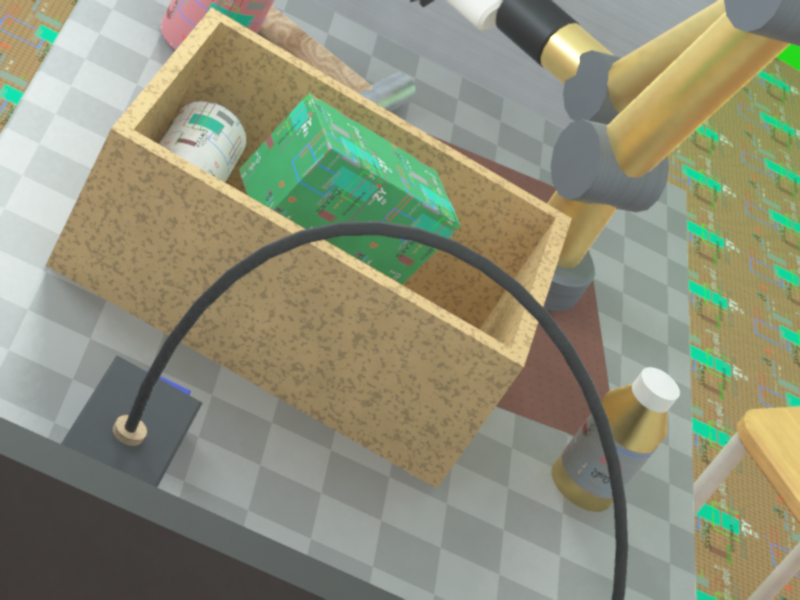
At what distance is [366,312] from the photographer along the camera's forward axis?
1.181m

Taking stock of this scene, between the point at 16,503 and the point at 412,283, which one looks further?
the point at 412,283

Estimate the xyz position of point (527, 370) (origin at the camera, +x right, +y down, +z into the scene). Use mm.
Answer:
(96, 53, 1392)

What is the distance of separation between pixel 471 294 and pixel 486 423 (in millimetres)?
110

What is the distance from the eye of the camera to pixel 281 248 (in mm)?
900

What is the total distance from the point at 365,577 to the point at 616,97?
545 mm

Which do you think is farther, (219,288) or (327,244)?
(327,244)

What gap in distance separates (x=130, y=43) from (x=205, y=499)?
477 millimetres

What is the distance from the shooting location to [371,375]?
1.205 m

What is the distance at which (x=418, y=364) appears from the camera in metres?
1.192

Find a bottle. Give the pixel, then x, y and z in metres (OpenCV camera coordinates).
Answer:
[632, 435], at (0.158, 0.092, 1.258)

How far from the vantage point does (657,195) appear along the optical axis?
1.417 m

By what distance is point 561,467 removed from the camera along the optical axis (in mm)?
1301

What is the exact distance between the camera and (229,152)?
4.248 ft

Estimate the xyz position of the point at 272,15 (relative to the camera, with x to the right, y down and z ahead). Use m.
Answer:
(-0.107, -0.239, 1.555)

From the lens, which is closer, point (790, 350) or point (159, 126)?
point (159, 126)

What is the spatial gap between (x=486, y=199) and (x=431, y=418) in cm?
19.9

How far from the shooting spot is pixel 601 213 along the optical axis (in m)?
1.422
